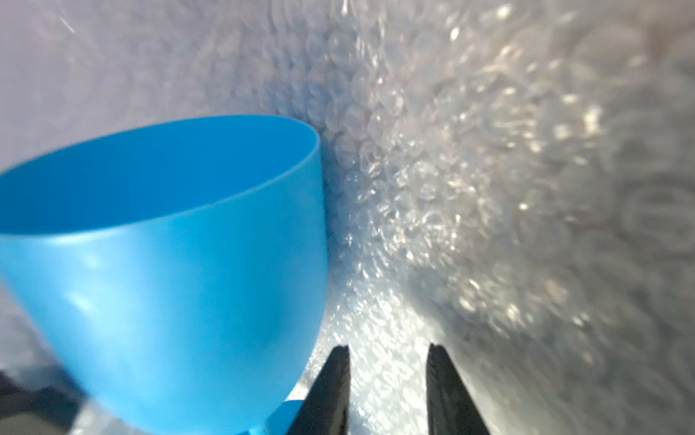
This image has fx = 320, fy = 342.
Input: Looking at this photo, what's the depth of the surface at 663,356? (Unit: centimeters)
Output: 5.7 centimeters.
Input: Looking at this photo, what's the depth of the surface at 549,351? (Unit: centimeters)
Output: 7.5 centimeters.
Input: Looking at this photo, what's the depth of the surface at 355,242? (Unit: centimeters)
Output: 12.0 centimeters.
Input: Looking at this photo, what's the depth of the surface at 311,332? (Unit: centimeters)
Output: 10.5 centimeters.
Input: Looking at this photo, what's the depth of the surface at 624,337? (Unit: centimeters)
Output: 6.1 centimeters.
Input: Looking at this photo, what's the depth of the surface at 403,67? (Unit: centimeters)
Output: 7.6 centimeters.
